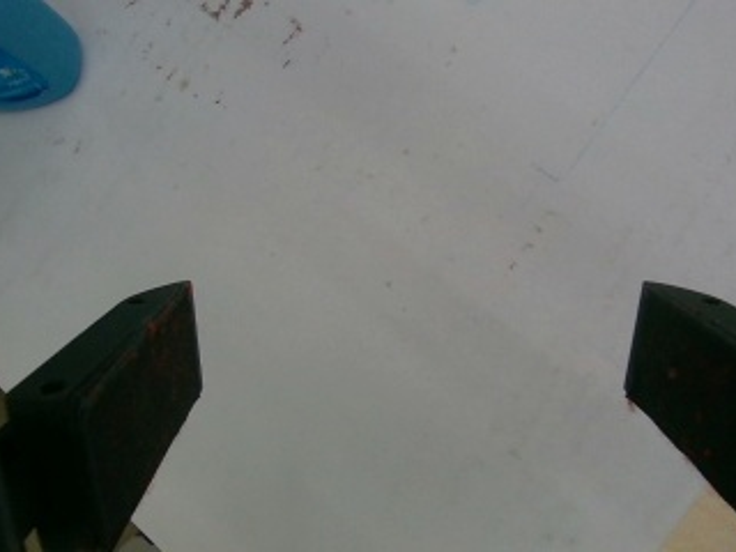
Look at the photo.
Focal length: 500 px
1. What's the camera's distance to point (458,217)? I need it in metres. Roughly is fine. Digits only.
0.25
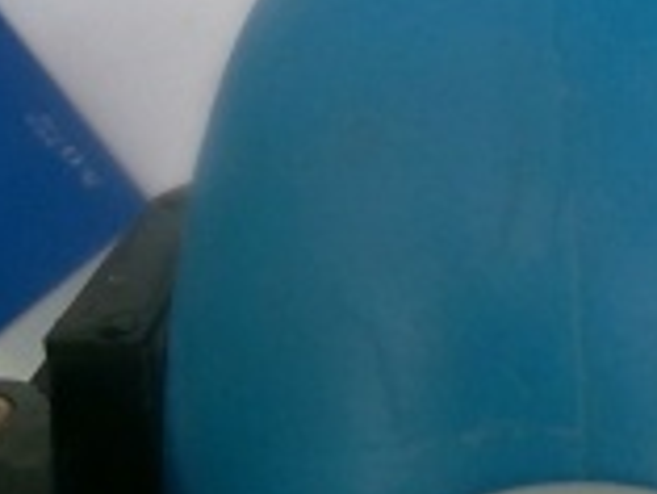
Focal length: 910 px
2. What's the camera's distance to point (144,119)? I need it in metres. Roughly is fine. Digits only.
0.36
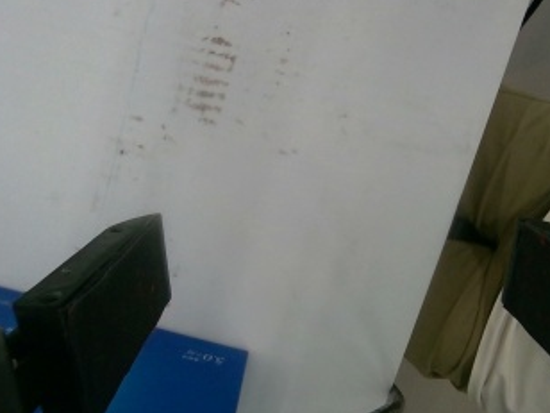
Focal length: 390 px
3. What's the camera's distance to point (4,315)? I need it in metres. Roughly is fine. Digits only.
0.31
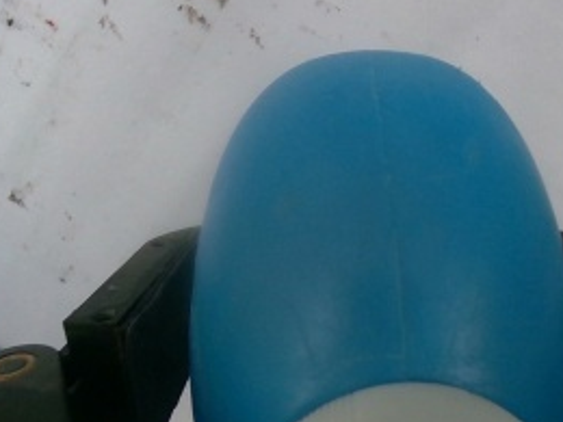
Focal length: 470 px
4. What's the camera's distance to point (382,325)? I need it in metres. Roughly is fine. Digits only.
0.06
